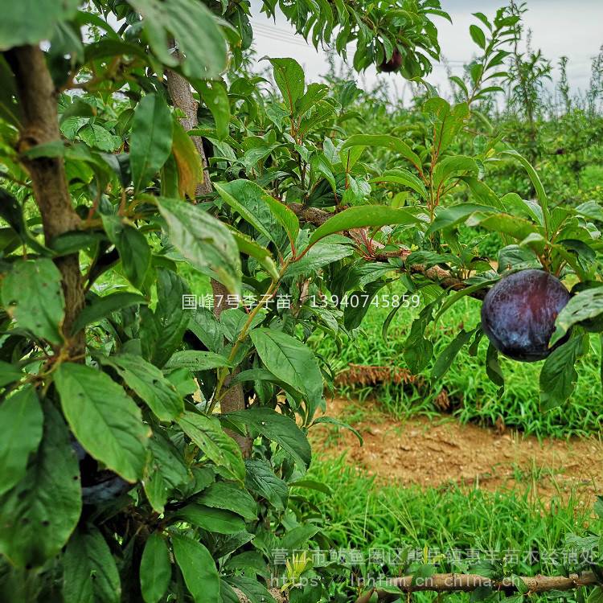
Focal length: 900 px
From one end to the other, the green leaf at (103, 419) is roughly 0.072 m.
The real width of the green leaf at (103, 419) is roughly 0.035 m.
In the depth comparison of the tree branch at (219, 289) and the dark purple plum at (523, 313), the closer one is the dark purple plum.
The vector from the green leaf at (103, 419) to the dark purple plum at (523, 313) has a length of 0.290 m.
